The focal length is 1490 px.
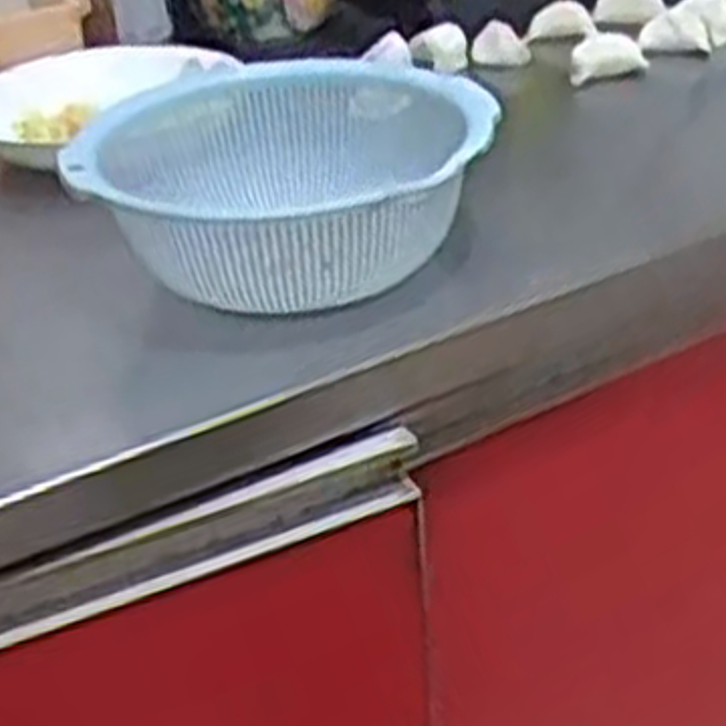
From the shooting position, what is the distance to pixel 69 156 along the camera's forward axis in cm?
81.4

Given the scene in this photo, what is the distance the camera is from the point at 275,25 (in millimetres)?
1203

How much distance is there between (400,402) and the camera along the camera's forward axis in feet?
2.614

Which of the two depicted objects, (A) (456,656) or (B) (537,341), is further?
(A) (456,656)

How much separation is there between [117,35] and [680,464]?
52.3 cm

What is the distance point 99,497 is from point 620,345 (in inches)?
13.33

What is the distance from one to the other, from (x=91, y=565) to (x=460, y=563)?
0.260m

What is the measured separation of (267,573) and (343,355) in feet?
0.402

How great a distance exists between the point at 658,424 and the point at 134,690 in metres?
0.382

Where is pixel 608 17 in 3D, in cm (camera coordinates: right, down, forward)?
(19.1, -26.7, 117.8)

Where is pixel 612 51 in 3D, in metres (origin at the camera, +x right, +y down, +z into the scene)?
(0.183, -0.228, 1.112)

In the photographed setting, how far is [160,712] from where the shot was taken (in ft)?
2.704

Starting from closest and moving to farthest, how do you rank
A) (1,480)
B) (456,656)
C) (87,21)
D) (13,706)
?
1. (1,480)
2. (13,706)
3. (456,656)
4. (87,21)

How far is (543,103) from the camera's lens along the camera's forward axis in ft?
3.832

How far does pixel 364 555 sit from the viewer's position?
32.19 inches

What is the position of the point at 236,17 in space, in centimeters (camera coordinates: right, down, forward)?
(-9.7, -26.6, 118.0)

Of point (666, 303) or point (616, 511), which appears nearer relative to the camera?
point (666, 303)

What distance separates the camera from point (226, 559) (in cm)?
77.0

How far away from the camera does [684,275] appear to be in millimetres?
873

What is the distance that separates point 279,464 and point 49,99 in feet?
1.483

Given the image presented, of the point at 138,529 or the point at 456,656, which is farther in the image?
the point at 456,656

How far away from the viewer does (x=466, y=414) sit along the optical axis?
2.795ft

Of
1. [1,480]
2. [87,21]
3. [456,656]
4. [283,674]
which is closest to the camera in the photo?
[1,480]
